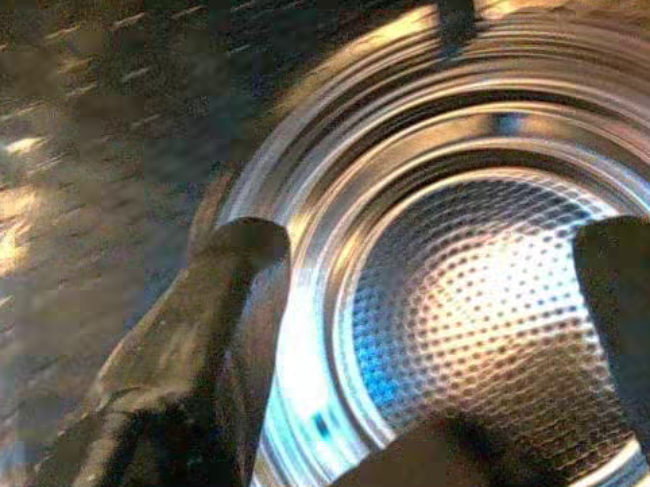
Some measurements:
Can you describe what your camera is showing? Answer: Dark gripper fingers are in front of a shiny, round metal surface with concentric rings and a dotted centre, which looks like the inside of a drum, with a dark, speckled surface off to the left.
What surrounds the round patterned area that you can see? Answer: Shiny metal rings
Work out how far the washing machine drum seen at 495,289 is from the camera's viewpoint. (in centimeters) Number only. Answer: 53.5
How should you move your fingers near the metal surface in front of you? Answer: Move slowly and avoid scraping or knocking the metal.
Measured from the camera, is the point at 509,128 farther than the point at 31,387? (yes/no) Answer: Yes
